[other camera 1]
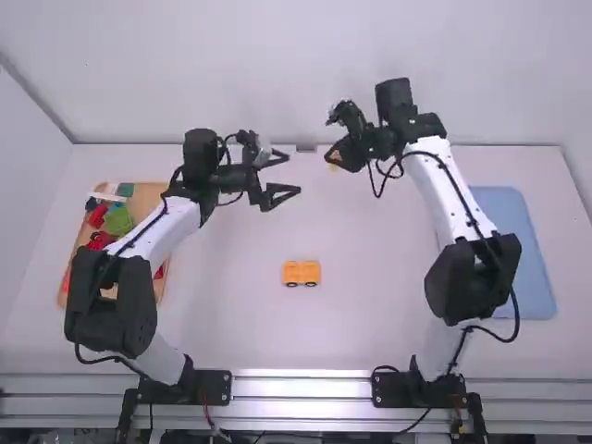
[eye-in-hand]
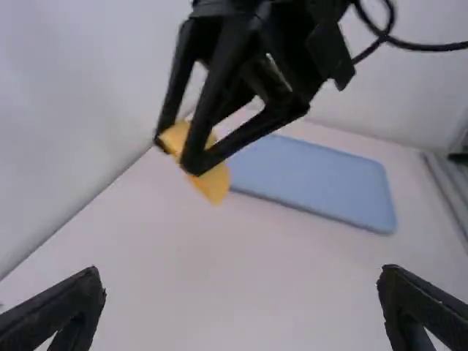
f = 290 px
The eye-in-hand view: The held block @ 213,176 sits 3.7in from the gripper's fingertips.
